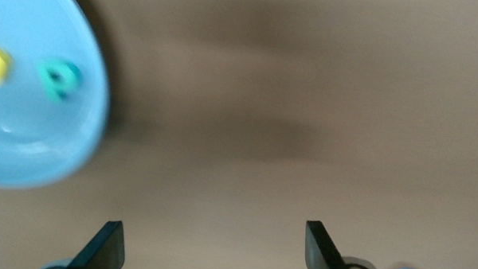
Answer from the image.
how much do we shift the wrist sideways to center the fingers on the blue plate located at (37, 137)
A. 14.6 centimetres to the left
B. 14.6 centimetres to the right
A
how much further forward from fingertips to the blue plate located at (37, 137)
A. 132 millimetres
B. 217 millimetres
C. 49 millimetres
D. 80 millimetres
D
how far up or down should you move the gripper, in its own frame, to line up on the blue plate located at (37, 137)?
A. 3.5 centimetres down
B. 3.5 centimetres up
B
